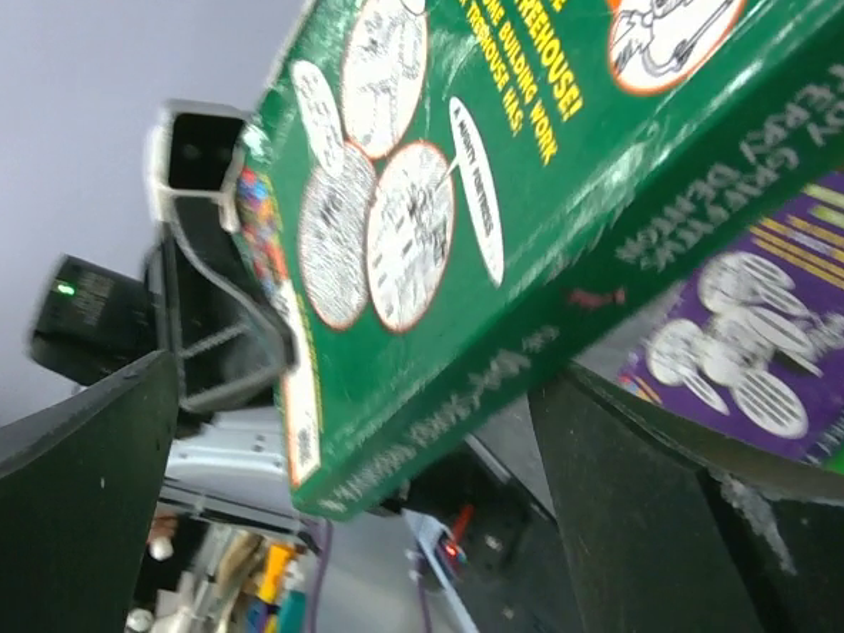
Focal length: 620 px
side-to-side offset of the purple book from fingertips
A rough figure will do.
23cm right
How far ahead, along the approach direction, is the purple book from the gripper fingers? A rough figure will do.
11cm
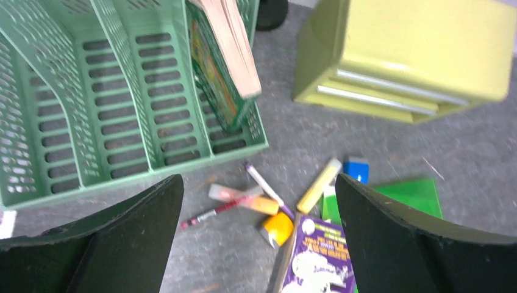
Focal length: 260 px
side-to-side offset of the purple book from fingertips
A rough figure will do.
9cm right
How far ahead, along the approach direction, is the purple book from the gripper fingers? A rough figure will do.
3cm
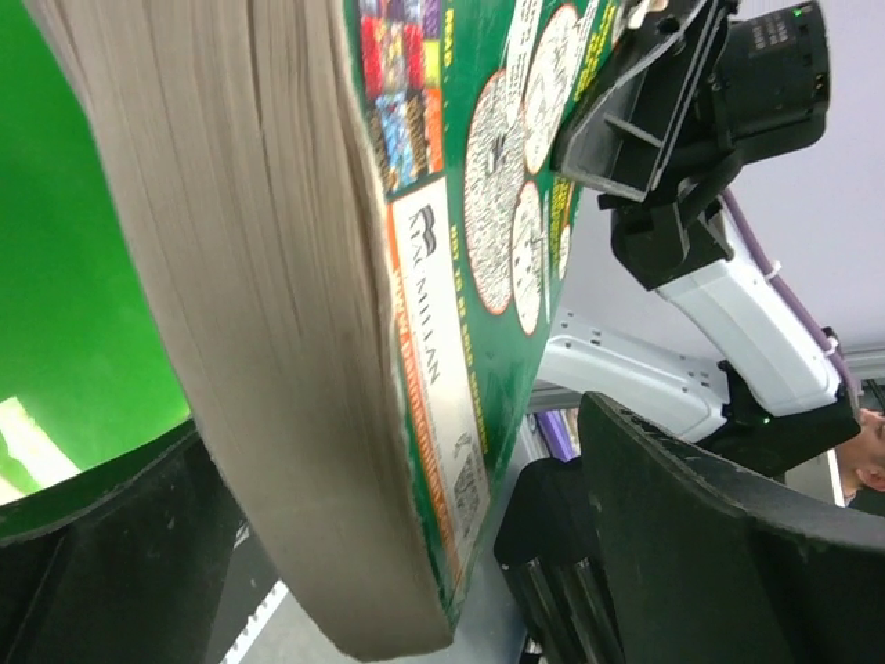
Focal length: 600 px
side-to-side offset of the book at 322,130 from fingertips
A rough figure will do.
1cm left
